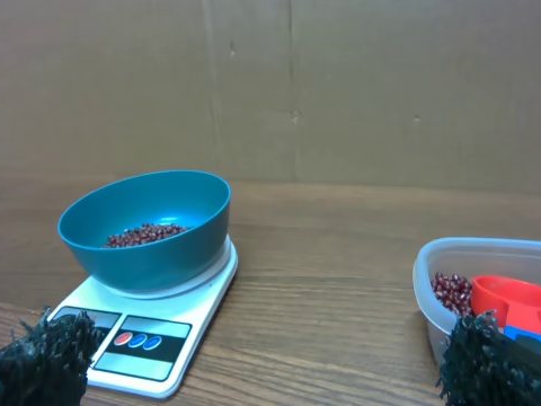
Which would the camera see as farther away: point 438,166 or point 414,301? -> For point 438,166 versus point 414,301, the deeper object is point 438,166.
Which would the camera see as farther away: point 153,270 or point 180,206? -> For point 153,270 versus point 180,206, the deeper object is point 180,206.
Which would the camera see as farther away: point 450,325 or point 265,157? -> For point 450,325 versus point 265,157, the deeper object is point 265,157.
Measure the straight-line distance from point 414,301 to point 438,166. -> The distance from point 414,301 to point 438,166 is 29.4 cm.
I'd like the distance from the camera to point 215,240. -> The distance from the camera to point 215,240 is 34.9 cm.
